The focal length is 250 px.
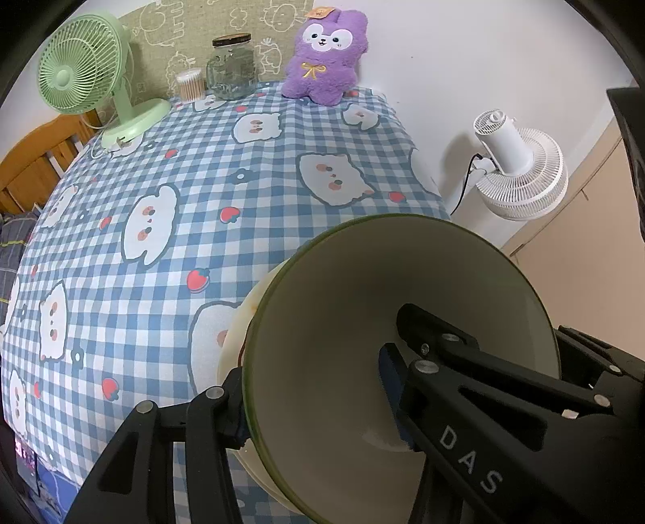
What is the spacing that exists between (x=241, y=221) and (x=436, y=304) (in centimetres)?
20.1

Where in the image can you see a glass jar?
(232, 67)

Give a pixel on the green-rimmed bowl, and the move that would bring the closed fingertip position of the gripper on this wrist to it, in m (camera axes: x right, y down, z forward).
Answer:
(355, 335), offset (0.015, -0.008, -0.011)

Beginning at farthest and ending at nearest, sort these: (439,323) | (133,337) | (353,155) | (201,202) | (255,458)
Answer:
1. (353,155)
2. (201,202)
3. (133,337)
4. (255,458)
5. (439,323)

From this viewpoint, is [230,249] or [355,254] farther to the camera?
[230,249]

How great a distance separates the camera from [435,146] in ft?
1.979

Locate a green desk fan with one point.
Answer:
(87,69)

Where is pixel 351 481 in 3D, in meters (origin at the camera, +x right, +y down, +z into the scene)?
(0.011, 0.084, 0.079)

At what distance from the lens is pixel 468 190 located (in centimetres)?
54.6

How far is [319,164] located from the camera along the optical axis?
0.959ft

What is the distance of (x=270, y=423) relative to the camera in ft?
0.220

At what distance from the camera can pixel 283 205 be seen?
0.835 ft

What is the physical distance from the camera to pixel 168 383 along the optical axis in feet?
0.540

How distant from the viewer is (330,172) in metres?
0.287

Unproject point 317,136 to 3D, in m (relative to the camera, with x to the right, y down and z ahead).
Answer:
(-0.012, -0.215, 0.321)

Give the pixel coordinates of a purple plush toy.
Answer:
(325, 53)

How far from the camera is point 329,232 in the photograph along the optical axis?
0.092 m

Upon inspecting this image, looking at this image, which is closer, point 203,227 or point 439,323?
point 439,323

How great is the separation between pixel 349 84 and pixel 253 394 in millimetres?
488

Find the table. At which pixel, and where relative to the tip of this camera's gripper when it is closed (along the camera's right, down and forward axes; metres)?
(202, 194), offset (-0.145, -0.137, 0.122)

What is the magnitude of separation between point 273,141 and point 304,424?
0.341 m

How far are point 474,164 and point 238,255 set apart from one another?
0.582 metres
